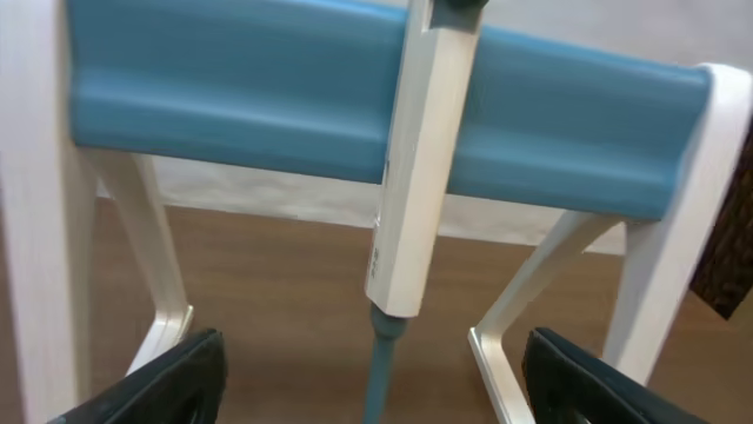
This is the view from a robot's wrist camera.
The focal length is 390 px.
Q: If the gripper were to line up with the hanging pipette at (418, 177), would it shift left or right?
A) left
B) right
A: B) right
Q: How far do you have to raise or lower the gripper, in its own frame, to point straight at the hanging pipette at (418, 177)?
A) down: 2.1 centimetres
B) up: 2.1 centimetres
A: B) up: 2.1 centimetres
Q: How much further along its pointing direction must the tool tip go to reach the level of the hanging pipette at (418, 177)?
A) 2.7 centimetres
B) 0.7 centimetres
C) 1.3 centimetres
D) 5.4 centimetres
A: D) 5.4 centimetres
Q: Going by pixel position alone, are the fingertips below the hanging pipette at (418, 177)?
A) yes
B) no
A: A) yes
